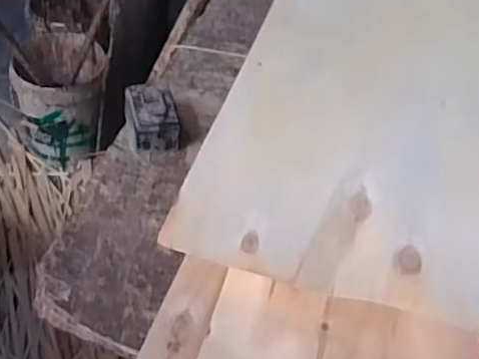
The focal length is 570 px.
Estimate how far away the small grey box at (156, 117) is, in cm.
91.9
